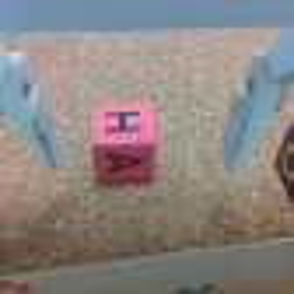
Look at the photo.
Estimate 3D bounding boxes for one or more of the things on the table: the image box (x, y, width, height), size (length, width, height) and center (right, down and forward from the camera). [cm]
1. pink letter cube: [91, 102, 67, 80], [7.5, 3.7, 3.8], [-1.7, -1.7, 23.9] cm

